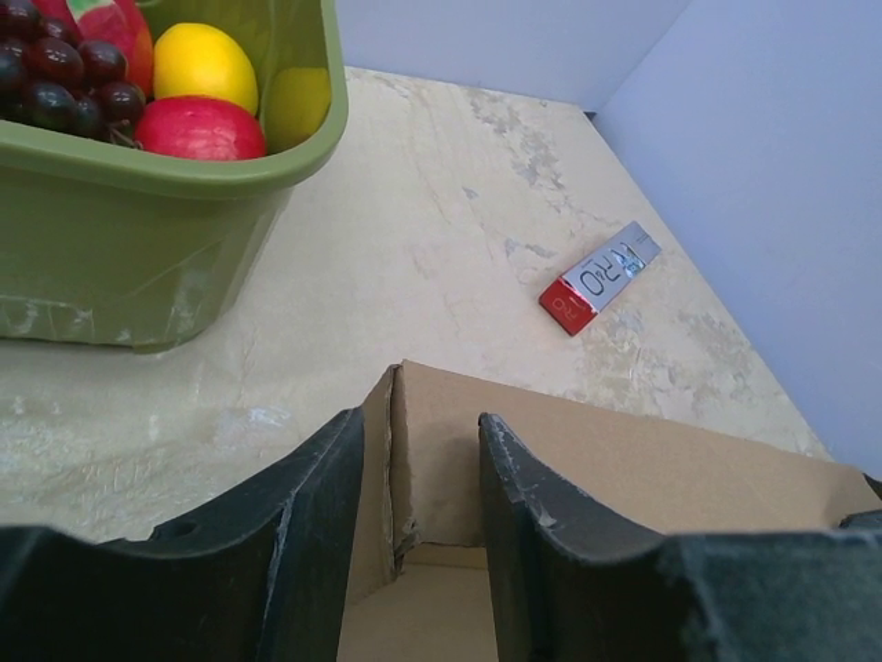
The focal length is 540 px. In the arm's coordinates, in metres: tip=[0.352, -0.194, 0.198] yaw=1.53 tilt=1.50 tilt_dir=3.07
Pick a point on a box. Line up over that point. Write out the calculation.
Box: at (675, 476)
Spot straight below the gripper: (418, 425)
Gap right in the picture ~ 0.101 m
Gap up in the picture ~ 0.005 m (as if seen from straight overhead; perspective puts the point's pixel below the landing spot)
Picture right, in the arm's axes = (cos(yaw), sin(yaw)) = (cos(1.53), sin(1.53)) = (0.041, 0.999)
Picture up, in the arm's axes = (-sin(yaw), cos(yaw)) = (-0.999, 0.041)
Move = gap right * picture right + gap up * picture up = 0.101 * (0.041, 0.999) + 0.005 * (-0.999, 0.041) = (-0.001, 0.101) m
Goal = tip + move = (0.352, -0.194) + (-0.001, 0.101) = (0.351, -0.093) m
Length of the move = sqrt((-0.001)**2 + 0.101**2) = 0.101 m
Lined up already (within 0.02 m)? 0.101 >= 0.02, so no
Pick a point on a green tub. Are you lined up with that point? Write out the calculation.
Green tub: at (130, 247)
Spot straight below the gripper: (418, 425)
Gap right in the picture ~ -0.100 m
Gap up in the picture ~ 0.086 m
Picture right, in the arm's axes = (cos(yaw), sin(yaw)) = (cos(1.53), sin(1.53)) = (0.041, 0.999)
Picture up, in the arm's axes = (-sin(yaw), cos(yaw)) = (-0.999, 0.041)
Move = gap right * picture right + gap up * picture up = -0.100 * (0.041, 0.999) + 0.086 * (-0.999, 0.041) = (-0.090, -0.096) m
Goal = tip + move = (0.352, -0.194) + (-0.090, -0.096) = (0.262, -0.290) m
Length of the move = sqrt((-0.090)**2 + (-0.096)**2) = 0.132 m
Lined up (within 0.02 m)? 0.132 >= 0.02, so no
